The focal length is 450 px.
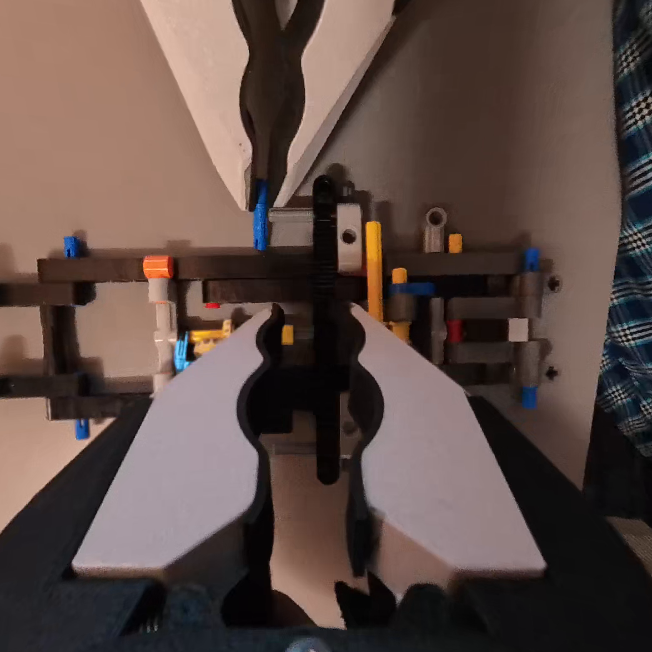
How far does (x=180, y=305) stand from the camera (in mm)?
167

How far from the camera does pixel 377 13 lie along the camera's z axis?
119 millimetres

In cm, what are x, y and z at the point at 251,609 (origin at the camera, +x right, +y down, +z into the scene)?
(-3.1, 11.6, 17.3)

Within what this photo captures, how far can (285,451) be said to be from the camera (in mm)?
171

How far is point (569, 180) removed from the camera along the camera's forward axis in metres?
0.179

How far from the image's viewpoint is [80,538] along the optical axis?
0.063 metres

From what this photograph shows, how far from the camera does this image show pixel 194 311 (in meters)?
0.168

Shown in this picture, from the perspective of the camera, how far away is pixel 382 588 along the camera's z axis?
0.577 ft

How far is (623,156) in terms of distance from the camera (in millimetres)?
174

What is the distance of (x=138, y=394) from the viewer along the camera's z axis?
0.517ft
